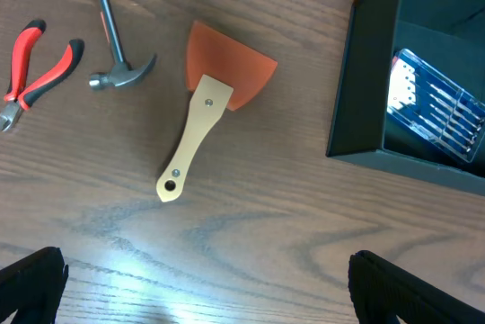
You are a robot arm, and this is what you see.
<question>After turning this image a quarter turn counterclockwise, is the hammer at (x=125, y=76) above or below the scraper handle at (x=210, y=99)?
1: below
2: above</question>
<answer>1</answer>
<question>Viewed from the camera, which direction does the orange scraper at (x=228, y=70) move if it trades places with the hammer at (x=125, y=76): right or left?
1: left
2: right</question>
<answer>1</answer>
